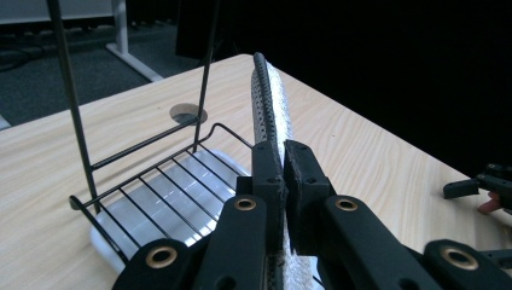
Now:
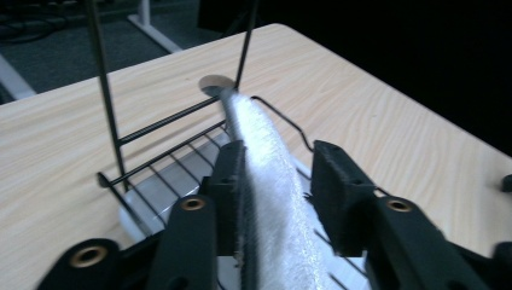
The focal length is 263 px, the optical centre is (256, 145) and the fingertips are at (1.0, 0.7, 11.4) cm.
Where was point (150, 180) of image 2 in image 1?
[120, 202]
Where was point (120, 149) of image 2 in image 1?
[92, 174]
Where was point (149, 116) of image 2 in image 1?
[121, 144]
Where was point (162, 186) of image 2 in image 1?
[131, 207]
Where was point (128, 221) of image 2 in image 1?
[100, 241]
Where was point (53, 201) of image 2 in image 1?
[27, 226]
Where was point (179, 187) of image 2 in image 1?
[148, 207]
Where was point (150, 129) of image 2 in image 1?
[120, 155]
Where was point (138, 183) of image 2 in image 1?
[109, 205]
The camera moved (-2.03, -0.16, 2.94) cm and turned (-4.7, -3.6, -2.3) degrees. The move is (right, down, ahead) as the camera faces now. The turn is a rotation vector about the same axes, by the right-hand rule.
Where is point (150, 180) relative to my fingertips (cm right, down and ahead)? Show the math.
Same point in image 1: (120, 202)
Lens distortion: small
Without the rotation = (120, 202) rotated by (4.7, 3.6, 2.3) degrees = (140, 174)
Parallax in x = 140 - 150 = -10 px
Pixels from centre = 140 - 256 = -116 px
Depth = (focal length * move right - pixels from centre * move ahead) / parallax = (263 * (-2.03) - (-116) * 2.94) / (-10) = (-533.89 - (-341.04)) / (-10) = -192.85 / (-10) = 19.3 cm
Right of the camera = (x - centre x) * depth / focal length = (150 - 256) * 19.3 / 263 = -7.8 cm
Down from the camera = (y - centre y) * depth / focal length = (180 - 145) * 19.3 / 263 = 2.6 cm
Offset = (right, down, depth) - fingertips = (-7.8, 2.6, 19.3) - (1.0, 0.7, 11.4) = (-8.8, 1.9, 7.9) cm
Between the fingers? no
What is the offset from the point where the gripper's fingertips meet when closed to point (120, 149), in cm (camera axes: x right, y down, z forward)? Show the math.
Same point in image 1: (92, 174)
Lens distortion: small
Without the rotation = (92, 174) rotated by (4.7, 3.6, 2.3) degrees = (114, 146)
Parallax in x = 114 - 120 = -6 px, too small to triangulate
Depth by eye ≈ 15.7 cm
Right of the camera = (x - centre x) * depth / focal length = (120 - 256) * 15.7 / 263 = -8.1 cm
Down from the camera = (y - centre y) * depth / focal length = (149 - 145) * 15.7 / 263 = 0.2 cm
Offset = (right, down, depth) - fingertips = (-8.1, 0.2, 15.7) - (1.0, 0.7, 11.4) = (-9.1, -0.5, 4.3) cm
Between the fingers? no
